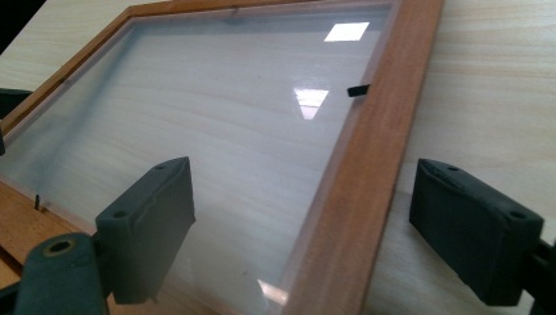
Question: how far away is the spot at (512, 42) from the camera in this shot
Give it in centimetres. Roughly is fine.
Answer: 13 cm

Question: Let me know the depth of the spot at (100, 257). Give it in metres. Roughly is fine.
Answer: 0.06 m

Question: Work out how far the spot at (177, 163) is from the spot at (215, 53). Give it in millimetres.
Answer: 136 mm

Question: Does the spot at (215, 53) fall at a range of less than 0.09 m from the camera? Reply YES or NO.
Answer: NO

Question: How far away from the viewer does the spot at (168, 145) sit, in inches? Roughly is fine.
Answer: 7 in

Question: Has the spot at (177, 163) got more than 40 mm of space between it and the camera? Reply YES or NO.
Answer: YES

